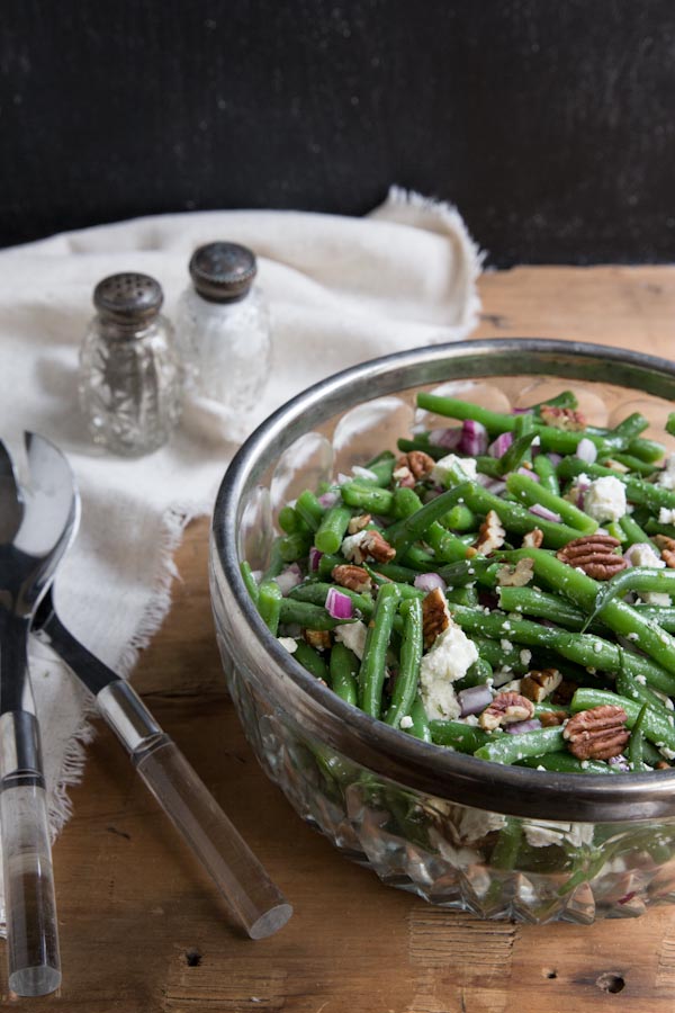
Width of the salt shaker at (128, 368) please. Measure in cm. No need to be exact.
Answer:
4 cm
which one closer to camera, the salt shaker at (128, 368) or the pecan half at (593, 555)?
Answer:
the pecan half
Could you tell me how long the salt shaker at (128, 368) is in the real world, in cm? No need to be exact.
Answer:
8 cm
